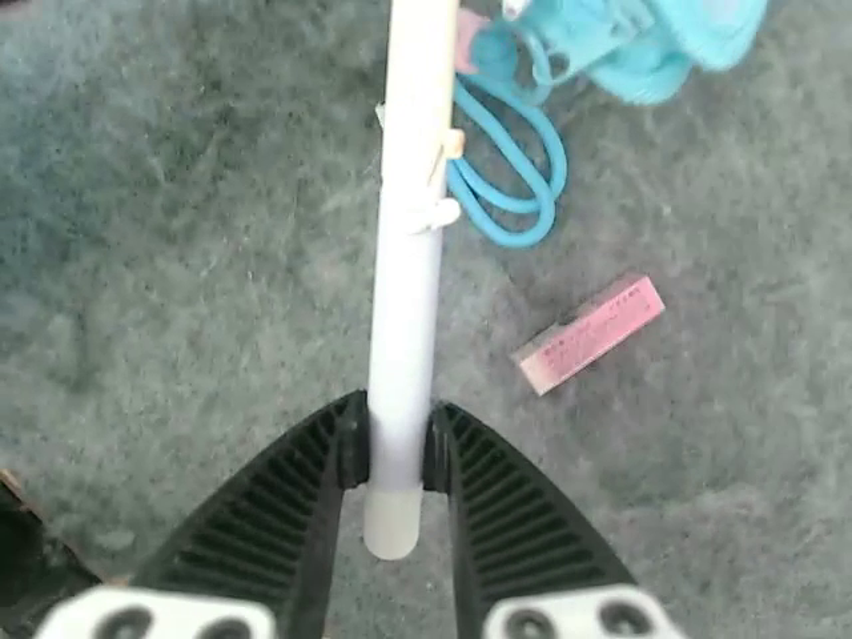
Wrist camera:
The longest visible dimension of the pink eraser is 2 inches.
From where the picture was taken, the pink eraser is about 9 inches away.
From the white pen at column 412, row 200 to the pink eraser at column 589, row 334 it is 5 inches.
